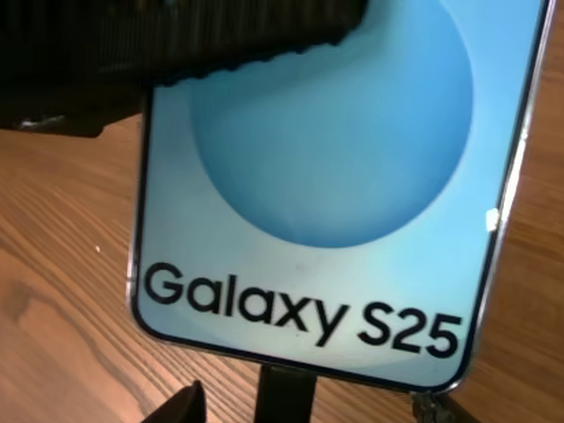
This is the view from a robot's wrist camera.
* **tool tip to the phone at pixel x=331, y=159:** 5.3 cm
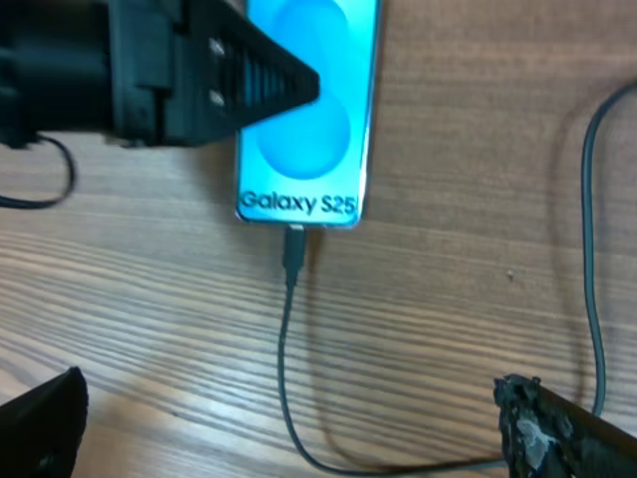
* **tool tip to the phone at pixel x=303, y=152:** 17.6 cm
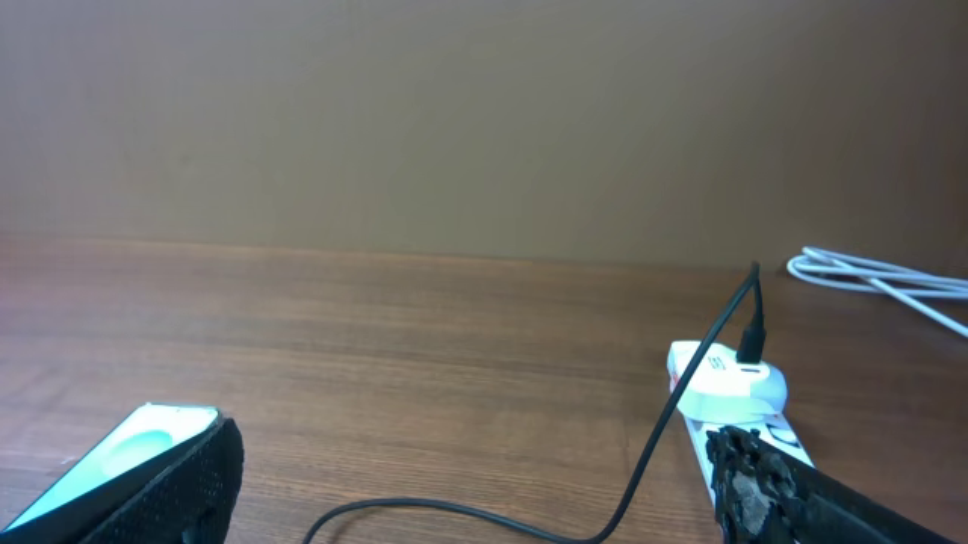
* **tool tip to the phone at pixel x=162, y=428:** 34.8 cm
